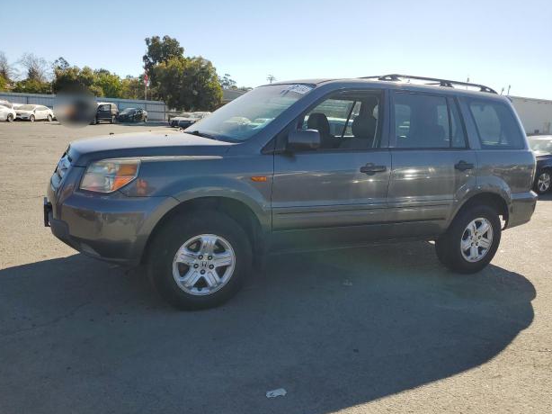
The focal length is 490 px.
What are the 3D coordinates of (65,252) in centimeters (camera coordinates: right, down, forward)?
(-226, 49, 525)

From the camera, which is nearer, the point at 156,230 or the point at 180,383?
the point at 180,383

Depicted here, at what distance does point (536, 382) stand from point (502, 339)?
618 millimetres

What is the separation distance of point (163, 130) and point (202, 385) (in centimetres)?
308

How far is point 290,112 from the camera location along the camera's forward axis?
4281mm

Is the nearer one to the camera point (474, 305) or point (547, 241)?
point (474, 305)

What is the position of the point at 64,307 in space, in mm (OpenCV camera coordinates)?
(-1711, 810, 3953)

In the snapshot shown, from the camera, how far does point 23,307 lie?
3.89m

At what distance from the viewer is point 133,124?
129 feet

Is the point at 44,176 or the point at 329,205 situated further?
the point at 44,176

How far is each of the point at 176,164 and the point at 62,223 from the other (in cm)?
103

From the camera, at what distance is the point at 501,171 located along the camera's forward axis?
5.31 m

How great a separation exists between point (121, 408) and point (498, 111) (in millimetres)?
4898

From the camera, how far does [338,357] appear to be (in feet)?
11.3

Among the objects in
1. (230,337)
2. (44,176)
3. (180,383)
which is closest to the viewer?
(180,383)

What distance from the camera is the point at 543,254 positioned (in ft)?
21.2

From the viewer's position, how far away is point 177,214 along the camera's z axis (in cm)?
391

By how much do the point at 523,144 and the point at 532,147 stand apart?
8641mm

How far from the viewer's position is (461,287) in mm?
5009

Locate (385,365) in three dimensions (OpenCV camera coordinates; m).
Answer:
(0.76, 1.10, 3.37)

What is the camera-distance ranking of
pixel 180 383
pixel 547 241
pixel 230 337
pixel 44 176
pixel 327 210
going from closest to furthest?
pixel 180 383
pixel 230 337
pixel 327 210
pixel 547 241
pixel 44 176

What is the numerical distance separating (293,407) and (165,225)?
173cm

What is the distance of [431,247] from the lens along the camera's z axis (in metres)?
6.47
